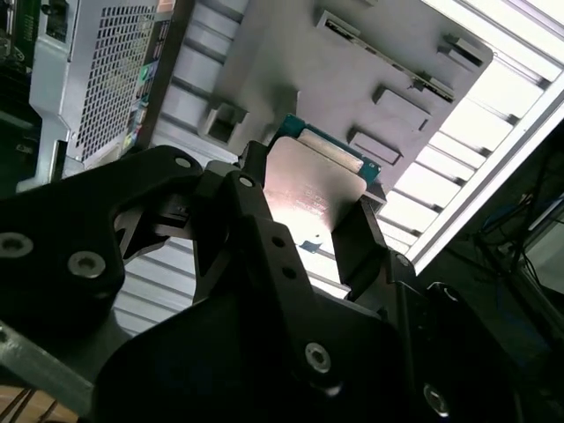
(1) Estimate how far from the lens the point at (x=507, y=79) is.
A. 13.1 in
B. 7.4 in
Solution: A
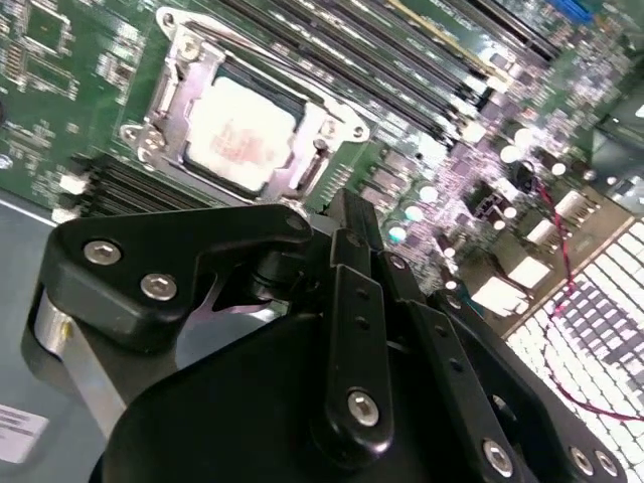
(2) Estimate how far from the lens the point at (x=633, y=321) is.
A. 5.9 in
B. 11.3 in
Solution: A
